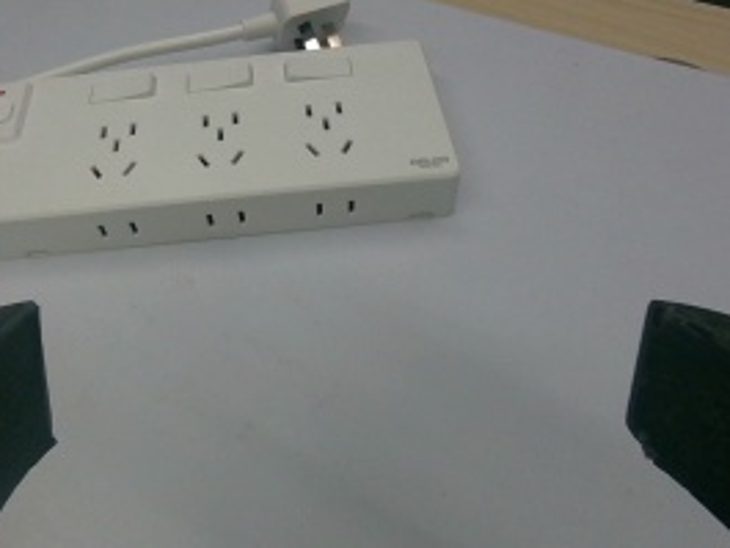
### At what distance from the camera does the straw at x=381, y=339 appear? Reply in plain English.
This image doesn't seem to have a straw in it.

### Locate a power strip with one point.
x=202, y=141

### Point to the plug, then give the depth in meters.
x=309, y=9, 0.284 meters

